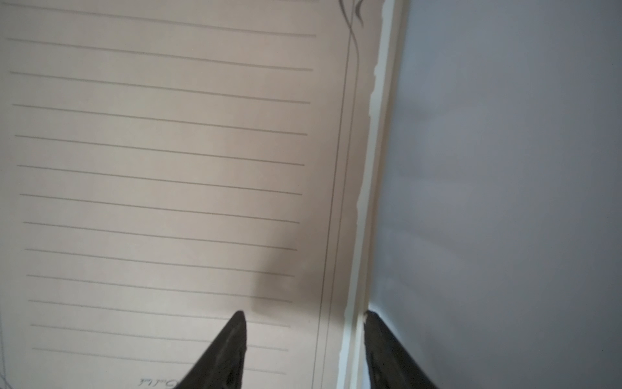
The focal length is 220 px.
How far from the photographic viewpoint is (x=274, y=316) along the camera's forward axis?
0.335 ft

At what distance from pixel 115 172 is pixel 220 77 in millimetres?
59

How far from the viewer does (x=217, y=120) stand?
9.1 centimetres

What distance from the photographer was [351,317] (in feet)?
0.330

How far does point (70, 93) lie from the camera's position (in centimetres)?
8.9

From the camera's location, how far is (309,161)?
3.64 inches

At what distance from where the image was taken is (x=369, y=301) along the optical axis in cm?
9.9

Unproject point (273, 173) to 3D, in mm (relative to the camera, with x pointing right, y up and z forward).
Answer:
(-13, 9, 93)

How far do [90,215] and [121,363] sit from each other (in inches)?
2.72

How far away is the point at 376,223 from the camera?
0.094m

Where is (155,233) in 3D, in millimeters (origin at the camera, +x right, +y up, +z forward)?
(-66, -16, 97)

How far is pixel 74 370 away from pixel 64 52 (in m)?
0.136

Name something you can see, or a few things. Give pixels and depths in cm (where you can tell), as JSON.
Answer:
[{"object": "box wall", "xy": [504, 168]}, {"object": "top sheet", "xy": [168, 168], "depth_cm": 9.3}]

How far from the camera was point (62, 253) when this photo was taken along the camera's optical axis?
99mm

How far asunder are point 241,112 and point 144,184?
5.1cm
